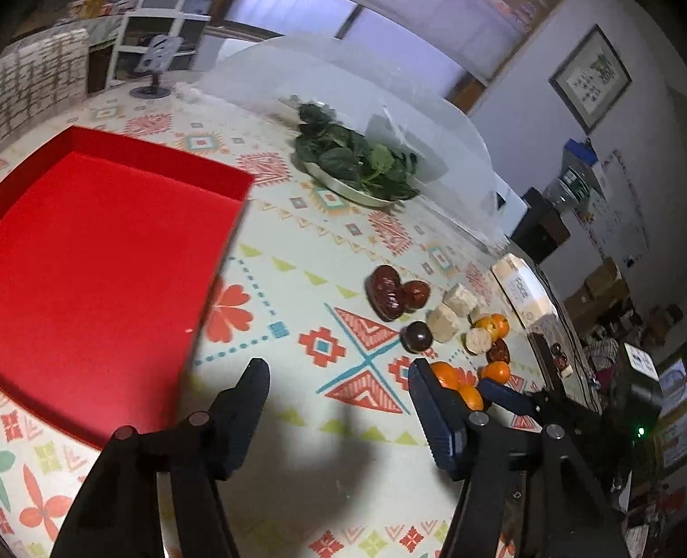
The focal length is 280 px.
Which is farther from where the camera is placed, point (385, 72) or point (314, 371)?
point (385, 72)

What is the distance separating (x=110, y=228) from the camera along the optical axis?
0.151 meters

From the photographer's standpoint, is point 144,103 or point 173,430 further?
point 144,103

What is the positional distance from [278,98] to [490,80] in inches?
50.42

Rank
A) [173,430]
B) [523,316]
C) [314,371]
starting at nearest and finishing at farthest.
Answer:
[173,430]
[314,371]
[523,316]

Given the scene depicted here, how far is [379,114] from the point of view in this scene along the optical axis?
0.480 meters

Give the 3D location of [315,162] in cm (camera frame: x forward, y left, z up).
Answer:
(32.2, 3.4, 14.4)

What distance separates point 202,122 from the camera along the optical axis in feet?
1.018

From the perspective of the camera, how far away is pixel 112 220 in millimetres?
155

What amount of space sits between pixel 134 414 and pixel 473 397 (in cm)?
23.7

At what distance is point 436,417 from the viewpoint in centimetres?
7.8

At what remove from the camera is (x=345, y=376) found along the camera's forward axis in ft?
0.615

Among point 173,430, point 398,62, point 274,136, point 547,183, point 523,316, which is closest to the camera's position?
point 173,430

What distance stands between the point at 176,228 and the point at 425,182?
416mm

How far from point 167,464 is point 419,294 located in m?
0.236

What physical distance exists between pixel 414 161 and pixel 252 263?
324 millimetres

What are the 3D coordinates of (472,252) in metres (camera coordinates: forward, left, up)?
(0.486, -0.245, 0.053)

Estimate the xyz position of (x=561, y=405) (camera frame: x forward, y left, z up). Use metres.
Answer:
(0.164, -0.188, -0.106)

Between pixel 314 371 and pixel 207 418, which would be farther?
pixel 314 371

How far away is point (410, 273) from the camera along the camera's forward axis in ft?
1.037

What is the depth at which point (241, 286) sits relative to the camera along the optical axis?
0.622ft

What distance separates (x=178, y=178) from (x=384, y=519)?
1.047ft

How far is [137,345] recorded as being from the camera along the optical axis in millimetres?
123
